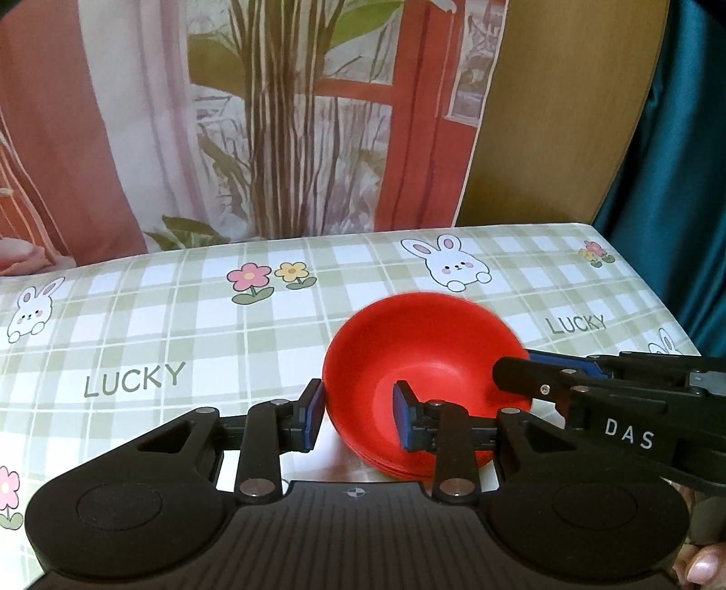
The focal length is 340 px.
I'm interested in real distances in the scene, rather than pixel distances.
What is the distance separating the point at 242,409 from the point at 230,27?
29.6 cm

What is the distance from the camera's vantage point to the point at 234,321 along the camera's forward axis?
0.27 metres

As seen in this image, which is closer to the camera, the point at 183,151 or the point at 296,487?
the point at 296,487

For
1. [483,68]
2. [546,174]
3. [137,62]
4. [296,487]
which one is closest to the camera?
[296,487]

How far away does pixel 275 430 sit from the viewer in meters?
0.09

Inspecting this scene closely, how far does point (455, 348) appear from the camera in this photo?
20.9 centimetres

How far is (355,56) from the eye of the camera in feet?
0.77

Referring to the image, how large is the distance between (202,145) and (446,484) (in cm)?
32.0

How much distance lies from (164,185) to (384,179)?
22.7 centimetres

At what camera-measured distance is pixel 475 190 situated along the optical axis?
366 millimetres

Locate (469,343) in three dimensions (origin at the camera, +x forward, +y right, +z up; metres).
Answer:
(0.204, 0.072, -0.023)

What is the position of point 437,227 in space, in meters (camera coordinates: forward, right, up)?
(0.398, 0.100, 0.097)

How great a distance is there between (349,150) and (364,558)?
0.33 m

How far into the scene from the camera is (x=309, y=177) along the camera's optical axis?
32.3 centimetres

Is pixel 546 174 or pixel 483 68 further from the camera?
pixel 546 174

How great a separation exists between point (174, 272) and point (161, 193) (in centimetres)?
8.3

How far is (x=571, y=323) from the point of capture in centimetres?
28.7

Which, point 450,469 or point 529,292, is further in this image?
point 529,292

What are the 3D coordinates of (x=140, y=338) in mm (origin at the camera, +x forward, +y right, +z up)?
(252, -184, -27)

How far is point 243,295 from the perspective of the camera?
0.29 m

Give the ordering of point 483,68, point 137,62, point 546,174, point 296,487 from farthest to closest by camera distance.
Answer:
point 546,174
point 483,68
point 137,62
point 296,487

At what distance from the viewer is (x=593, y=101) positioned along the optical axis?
284 mm

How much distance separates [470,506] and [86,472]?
8.3cm
